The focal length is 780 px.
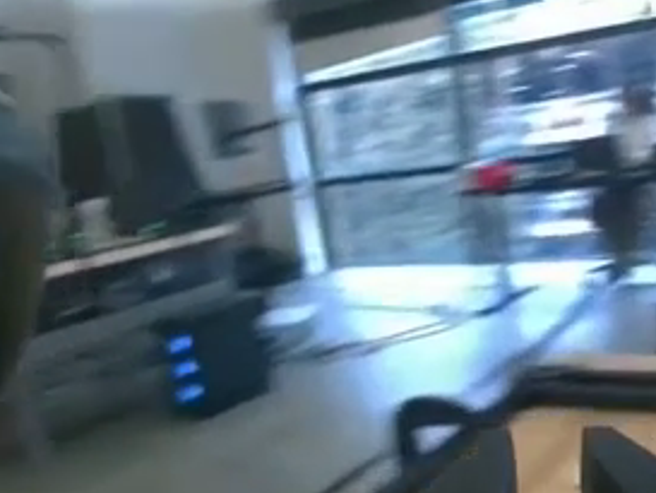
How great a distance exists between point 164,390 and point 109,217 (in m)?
0.93

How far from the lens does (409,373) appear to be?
3867mm

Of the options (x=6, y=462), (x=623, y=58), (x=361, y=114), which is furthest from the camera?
(x=361, y=114)

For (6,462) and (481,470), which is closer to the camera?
(481,470)

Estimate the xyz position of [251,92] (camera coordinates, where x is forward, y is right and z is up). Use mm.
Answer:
(5321, -460, 979)

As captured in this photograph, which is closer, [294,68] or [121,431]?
[121,431]

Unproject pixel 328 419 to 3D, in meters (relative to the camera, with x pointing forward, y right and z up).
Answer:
(3.458, 0.006, -0.766)

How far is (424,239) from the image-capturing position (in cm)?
515.6

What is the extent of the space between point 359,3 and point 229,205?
1675mm

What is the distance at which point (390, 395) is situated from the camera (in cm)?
358.9

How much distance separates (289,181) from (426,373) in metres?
1.87

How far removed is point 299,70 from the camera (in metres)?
5.55

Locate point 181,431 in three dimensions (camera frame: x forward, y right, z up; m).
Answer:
(3.674, -0.651, -0.848)

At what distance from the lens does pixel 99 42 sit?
4.83 meters

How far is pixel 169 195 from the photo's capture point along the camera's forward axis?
4405 mm

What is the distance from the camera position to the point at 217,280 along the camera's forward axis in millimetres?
4356

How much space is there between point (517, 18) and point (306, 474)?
10.175 feet

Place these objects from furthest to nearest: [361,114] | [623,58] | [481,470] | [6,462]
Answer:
[361,114] → [623,58] → [6,462] → [481,470]

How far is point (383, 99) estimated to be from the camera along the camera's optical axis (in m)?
5.21

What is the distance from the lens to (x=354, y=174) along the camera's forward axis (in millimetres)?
5399

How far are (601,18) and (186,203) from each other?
8.345 feet

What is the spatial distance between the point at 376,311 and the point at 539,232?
3.825ft

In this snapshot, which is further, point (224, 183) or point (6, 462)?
point (224, 183)
